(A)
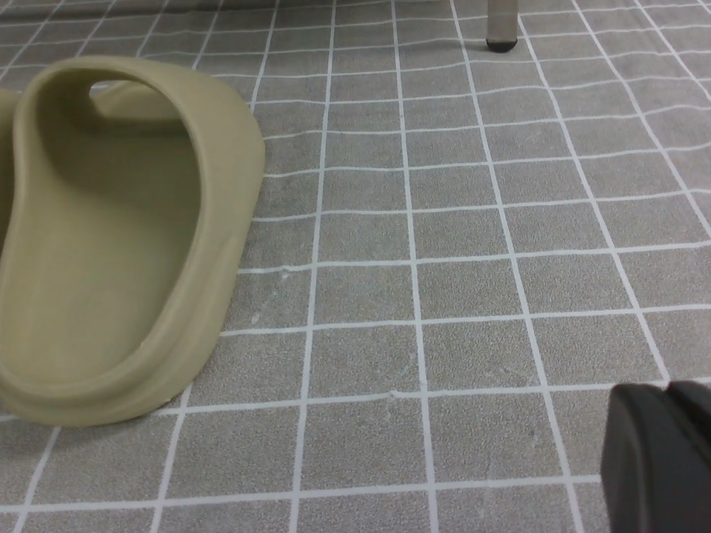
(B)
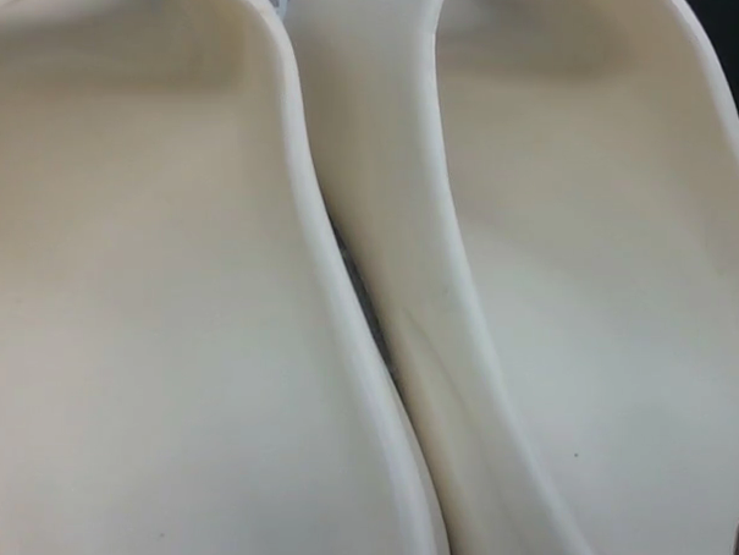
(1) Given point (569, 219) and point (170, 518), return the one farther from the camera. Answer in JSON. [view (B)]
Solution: {"result": "point (569, 219)"}
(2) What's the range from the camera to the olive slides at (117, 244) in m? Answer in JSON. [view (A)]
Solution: {"result_m": 0.336}
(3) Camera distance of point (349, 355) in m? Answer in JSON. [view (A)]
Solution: {"result_m": 0.286}
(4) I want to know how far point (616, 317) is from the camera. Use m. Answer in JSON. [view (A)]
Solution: {"result_m": 0.288}
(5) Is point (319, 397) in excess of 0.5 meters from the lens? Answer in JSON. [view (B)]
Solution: {"result": false}
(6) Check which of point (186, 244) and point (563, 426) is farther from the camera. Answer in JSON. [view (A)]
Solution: {"result": "point (186, 244)"}
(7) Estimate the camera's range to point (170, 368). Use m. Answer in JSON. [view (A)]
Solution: {"result_m": 0.270}
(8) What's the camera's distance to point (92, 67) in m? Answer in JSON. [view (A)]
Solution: {"result_m": 0.327}
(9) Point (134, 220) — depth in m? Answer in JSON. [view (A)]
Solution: {"result_m": 0.350}
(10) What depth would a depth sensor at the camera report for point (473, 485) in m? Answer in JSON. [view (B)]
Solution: {"result_m": 0.213}
